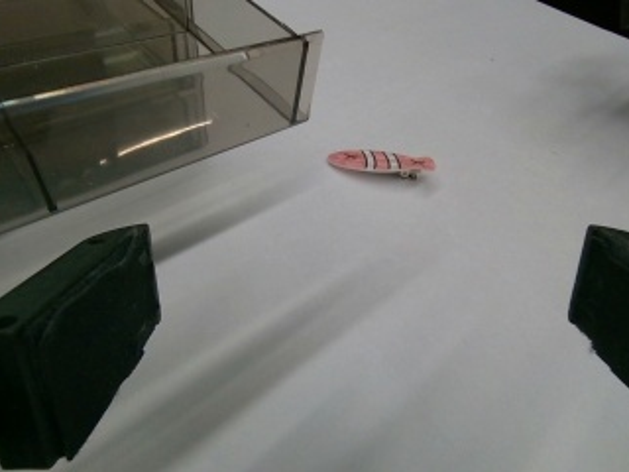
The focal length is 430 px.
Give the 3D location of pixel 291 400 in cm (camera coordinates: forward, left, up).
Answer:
(14.5, 0.8, -5.6)

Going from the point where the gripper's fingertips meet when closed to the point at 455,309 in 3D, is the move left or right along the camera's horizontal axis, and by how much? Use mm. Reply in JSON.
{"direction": "right", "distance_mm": 44}

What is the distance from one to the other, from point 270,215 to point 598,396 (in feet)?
0.51

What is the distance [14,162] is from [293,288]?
0.11 meters

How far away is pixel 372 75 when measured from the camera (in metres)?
0.30

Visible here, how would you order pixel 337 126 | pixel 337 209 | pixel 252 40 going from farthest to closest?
pixel 337 126, pixel 337 209, pixel 252 40

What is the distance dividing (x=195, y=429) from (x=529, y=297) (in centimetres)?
14.7

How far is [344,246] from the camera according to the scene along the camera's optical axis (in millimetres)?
194

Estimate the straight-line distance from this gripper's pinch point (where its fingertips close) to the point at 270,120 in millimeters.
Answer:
52

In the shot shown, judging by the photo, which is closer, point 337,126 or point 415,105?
point 337,126

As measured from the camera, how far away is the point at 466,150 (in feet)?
0.84

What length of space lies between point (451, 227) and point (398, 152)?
0.06 m

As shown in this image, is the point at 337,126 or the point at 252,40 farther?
the point at 337,126

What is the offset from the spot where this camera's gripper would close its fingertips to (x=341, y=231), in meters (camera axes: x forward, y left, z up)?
(0.089, 0.003, 0.004)

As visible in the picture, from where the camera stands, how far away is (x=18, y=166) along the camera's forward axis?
9.1 cm

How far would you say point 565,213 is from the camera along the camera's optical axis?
22.8 centimetres

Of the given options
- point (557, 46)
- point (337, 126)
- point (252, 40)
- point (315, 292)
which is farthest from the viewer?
point (557, 46)

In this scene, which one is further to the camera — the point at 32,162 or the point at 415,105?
the point at 415,105

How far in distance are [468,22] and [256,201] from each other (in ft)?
1.06

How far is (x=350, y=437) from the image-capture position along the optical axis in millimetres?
139

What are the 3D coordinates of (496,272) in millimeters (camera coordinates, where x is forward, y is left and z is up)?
(194, -84, -17)

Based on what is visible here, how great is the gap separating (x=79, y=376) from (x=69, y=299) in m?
0.01

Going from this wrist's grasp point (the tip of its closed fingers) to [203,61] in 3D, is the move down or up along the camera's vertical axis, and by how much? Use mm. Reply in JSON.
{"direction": "up", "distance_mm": 44}

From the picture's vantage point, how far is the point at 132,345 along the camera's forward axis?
80mm

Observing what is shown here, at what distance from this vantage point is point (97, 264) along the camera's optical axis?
0.07 meters

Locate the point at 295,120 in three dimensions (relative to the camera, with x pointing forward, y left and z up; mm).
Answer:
(140, 6, 38)

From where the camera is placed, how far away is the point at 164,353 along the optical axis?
151 millimetres
